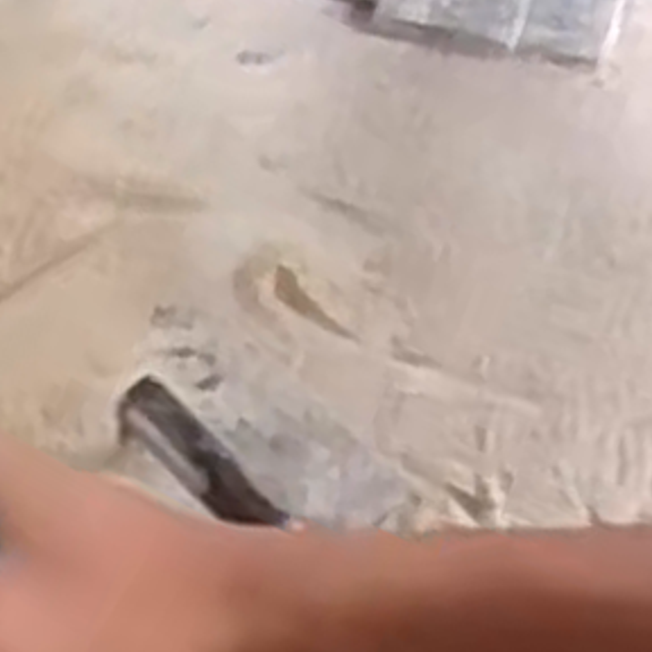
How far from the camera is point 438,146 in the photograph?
2.818ft

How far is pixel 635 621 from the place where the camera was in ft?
1.142

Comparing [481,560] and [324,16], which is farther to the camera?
[324,16]

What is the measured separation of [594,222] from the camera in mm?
843

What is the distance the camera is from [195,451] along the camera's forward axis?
2.290 ft

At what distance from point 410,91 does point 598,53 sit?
0.110 metres

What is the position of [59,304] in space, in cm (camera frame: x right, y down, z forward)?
(-12.9, -1.0, 79.4)

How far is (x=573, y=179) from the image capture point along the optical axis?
2.801ft

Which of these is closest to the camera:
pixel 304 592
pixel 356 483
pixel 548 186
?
pixel 304 592

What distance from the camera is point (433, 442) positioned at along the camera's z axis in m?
0.777

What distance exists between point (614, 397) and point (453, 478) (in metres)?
0.091

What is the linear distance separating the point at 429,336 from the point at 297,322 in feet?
0.210

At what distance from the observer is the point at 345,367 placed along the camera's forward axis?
0.795m

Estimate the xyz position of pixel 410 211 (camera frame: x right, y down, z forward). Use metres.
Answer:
(0.043, -0.058, 0.840)

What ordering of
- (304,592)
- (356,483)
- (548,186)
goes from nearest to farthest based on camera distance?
(304,592) < (356,483) < (548,186)

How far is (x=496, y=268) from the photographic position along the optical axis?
2.715ft

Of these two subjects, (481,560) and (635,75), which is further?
(635,75)

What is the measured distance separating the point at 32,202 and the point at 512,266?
24.5 cm

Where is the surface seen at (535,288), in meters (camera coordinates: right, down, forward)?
(0.103, -0.019, 0.824)

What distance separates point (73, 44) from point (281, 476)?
0.289 meters

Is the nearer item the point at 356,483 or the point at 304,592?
the point at 304,592

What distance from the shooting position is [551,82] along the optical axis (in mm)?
887

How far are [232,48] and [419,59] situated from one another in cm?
10.4
